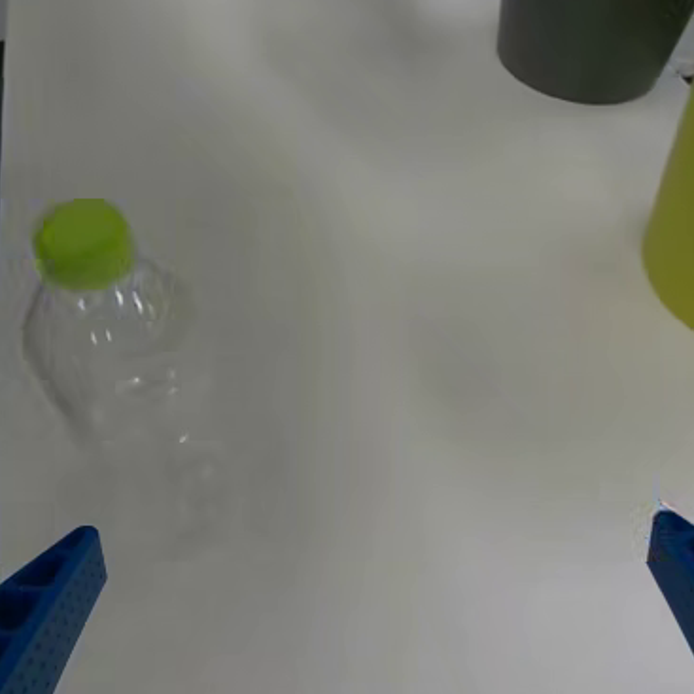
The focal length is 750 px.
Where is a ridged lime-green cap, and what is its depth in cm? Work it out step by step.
Position in the image: (84, 241)
Edge pixels: (33, 243), (131, 243)
Apparent span = 131 - 33 = 98 px
True span ≈ 3.1 cm
Depth = focal length · true span / apparent span = 750 · 3.1 / 98 = 23.7 cm
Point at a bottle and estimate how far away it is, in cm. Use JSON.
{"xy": [108, 339], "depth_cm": 26.0}
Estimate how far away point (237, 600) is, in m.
0.369
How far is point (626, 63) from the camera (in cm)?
62.9
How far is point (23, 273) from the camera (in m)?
0.495
